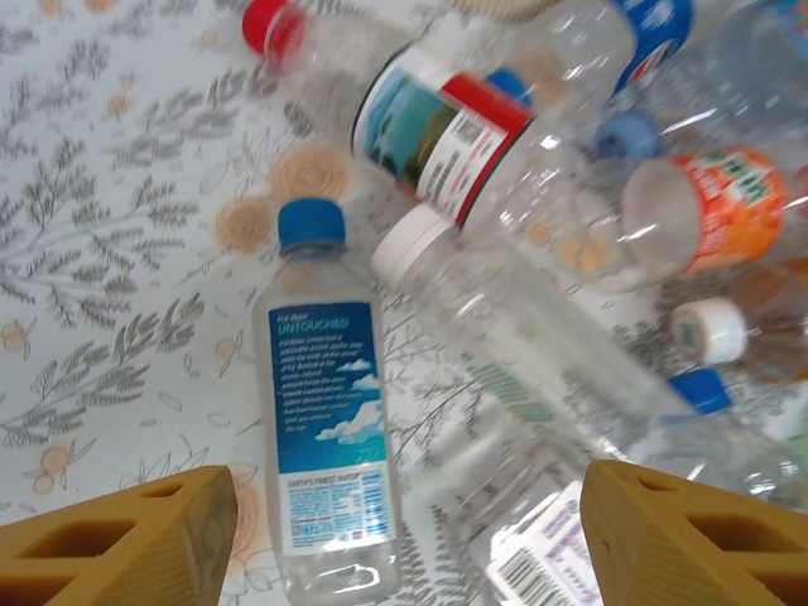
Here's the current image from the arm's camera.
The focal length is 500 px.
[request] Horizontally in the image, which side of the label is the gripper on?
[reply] right
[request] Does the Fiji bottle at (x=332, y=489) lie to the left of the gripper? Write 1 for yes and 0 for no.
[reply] 1
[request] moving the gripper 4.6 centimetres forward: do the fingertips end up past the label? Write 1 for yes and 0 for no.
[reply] 0
